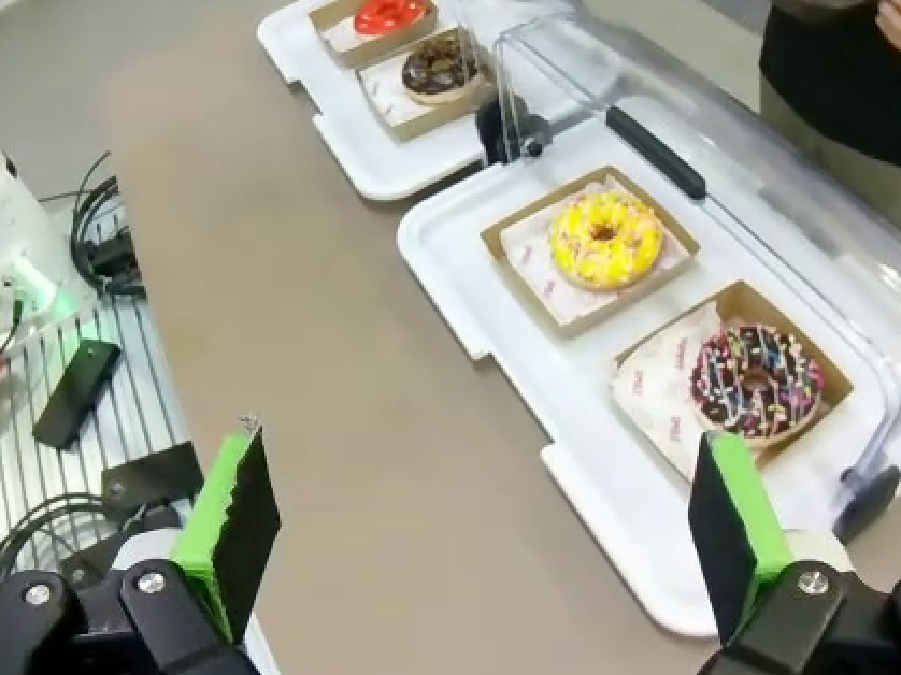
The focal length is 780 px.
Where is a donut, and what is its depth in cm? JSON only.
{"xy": [609, 235], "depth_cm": 66.7}
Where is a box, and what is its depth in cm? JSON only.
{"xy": [609, 304], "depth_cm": 62.3}
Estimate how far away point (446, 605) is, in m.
0.50
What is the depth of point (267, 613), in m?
0.52
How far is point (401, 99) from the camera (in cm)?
87.0
